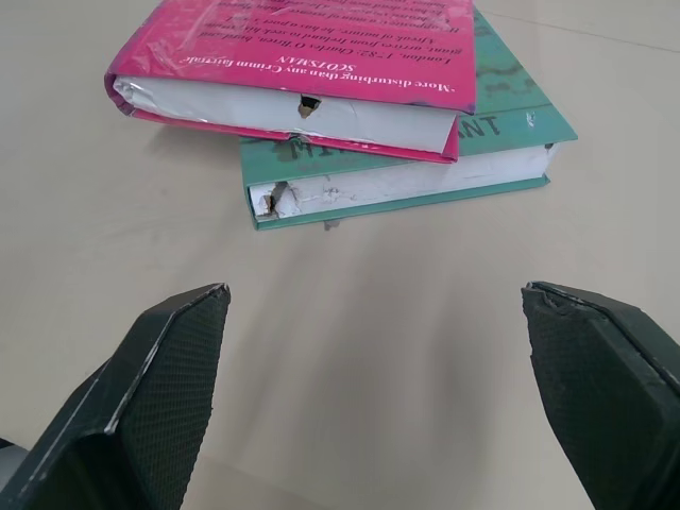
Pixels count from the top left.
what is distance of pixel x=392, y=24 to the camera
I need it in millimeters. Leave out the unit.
214
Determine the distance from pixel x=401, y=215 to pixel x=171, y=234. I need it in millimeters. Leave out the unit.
117
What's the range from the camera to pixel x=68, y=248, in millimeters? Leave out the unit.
207
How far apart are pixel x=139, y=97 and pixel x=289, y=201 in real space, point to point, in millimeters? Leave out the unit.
87
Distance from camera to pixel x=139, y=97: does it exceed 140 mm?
yes
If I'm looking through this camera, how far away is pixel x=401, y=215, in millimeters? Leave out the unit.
217
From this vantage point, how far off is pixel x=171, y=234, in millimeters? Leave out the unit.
211
